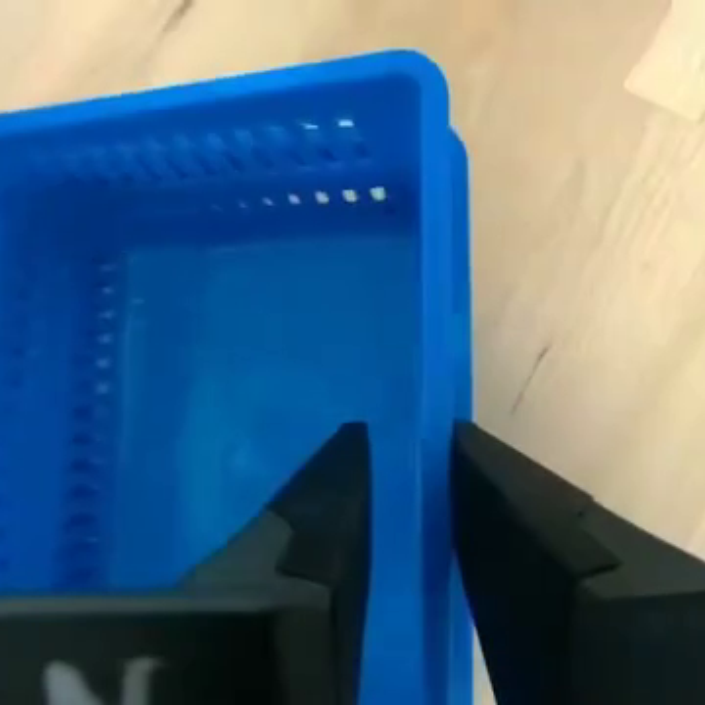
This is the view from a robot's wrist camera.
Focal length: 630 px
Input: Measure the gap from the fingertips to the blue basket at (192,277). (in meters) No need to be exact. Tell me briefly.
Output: Looks like 0.11 m.
